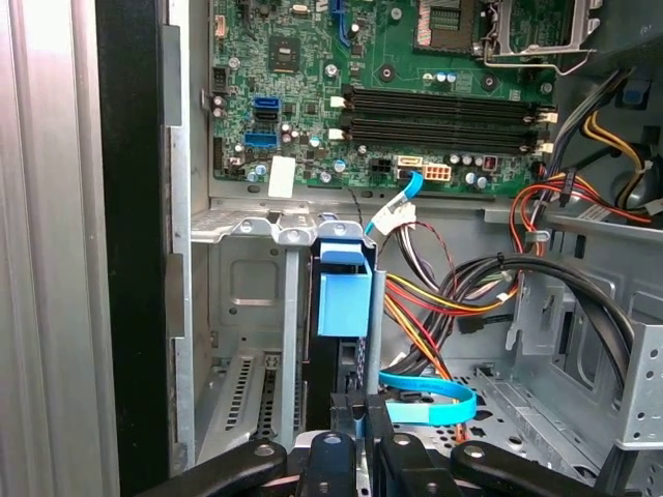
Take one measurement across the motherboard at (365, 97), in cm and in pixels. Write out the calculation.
True size ≈ 24.3 cm
Endpoints: (210, 97), (551, 97)
Size in pixels = 551 - 210 = 341 px
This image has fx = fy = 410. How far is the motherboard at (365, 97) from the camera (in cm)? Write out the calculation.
Depth = focal length × true size / size in pixels = 410 × 24.3 / 341 = 29.2 cm
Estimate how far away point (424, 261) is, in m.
0.296
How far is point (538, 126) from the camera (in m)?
0.297
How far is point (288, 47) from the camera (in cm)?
27.5
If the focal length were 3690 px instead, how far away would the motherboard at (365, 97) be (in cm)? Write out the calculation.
Depth = focal length × true size / size in pixels = 3690 × 24.3 / 341 = 263.0 cm
